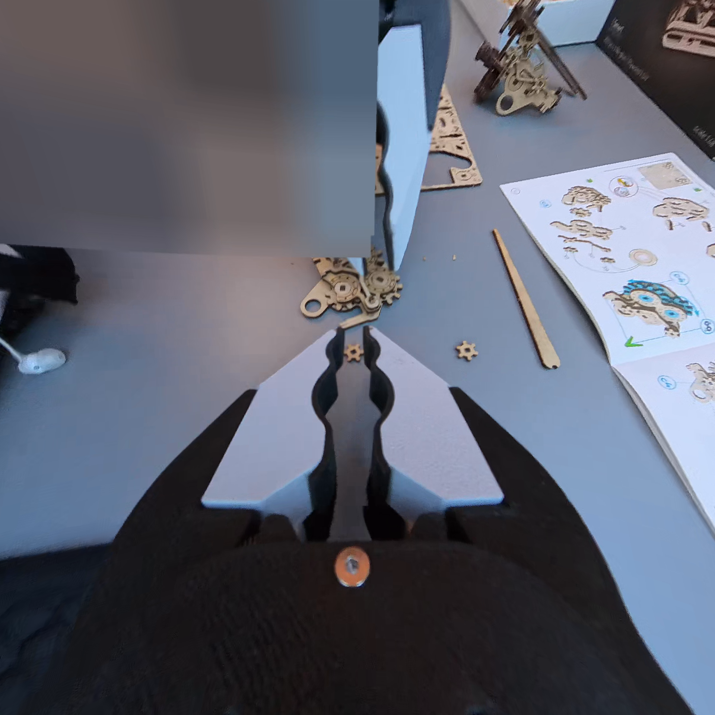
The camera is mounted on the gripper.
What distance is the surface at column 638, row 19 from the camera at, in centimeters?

26.0cm

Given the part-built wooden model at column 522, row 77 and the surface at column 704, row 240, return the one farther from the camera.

The part-built wooden model at column 522, row 77

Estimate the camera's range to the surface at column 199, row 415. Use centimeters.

16.5cm

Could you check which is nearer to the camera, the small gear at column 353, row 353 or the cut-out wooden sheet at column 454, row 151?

The small gear

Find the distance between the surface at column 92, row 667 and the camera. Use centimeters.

4.2cm

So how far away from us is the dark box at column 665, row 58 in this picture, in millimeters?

246mm

